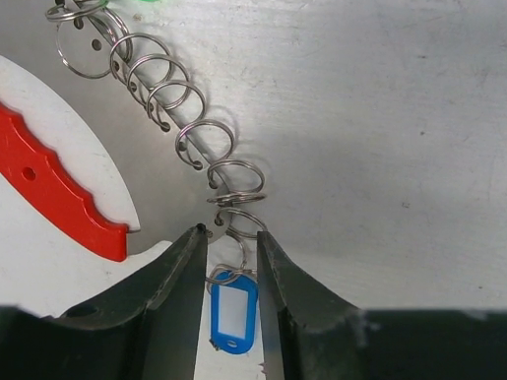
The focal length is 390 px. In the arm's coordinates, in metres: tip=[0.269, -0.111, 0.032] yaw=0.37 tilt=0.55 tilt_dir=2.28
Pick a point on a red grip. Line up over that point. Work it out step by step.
Red grip: pixel (27, 149)
Going straight down, the gripper lands at: (239, 216)
Error right in the image: about -0.096 m
Error up in the image: about 0.026 m
Image right, in the arm's axes = (cos(yaw), sin(yaw)) = (cos(0.37), sin(0.37)) = (0.932, 0.362)
Image up, in the arm's axes = (-sin(yaw), cos(yaw)) = (-0.362, 0.932)
Move = error right * image right + error up * image up = -0.096 * (0.932, 0.362) + 0.026 * (-0.362, 0.932) = (-0.099, -0.011) m
Goal = tip + move = (0.269, -0.111) + (-0.099, -0.011) = (0.170, -0.122) m
Length of the move = sqrt((-0.099)^2 + (-0.011)^2) = 0.100 m
Already lined up (within 0.02 m)? 0.100 >= 0.02, so no
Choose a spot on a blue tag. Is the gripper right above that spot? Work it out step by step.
Blue tag: pixel (233, 311)
Going straight down, the gripper lands at: (239, 216)
Error right in the image: about -0.002 m
Error up in the image: about -0.050 m
Image right, in the arm's axes = (cos(yaw), sin(yaw)) = (cos(0.37), sin(0.37)) = (0.932, 0.362)
Image up, in the arm's axes = (-sin(yaw), cos(yaw)) = (-0.362, 0.932)
Move = error right * image right + error up * image up = -0.002 * (0.932, 0.362) + (-0.050) * (-0.362, 0.932) = (0.016, -0.047) m
Goal = tip + move = (0.269, -0.111) + (0.016, -0.047) = (0.285, -0.158) m
Length of the move = sqrt(0.016^2 + (-0.047)^2) = 0.050 m
Lined up (within 0.02 m)? 0.050 >= 0.02, so no
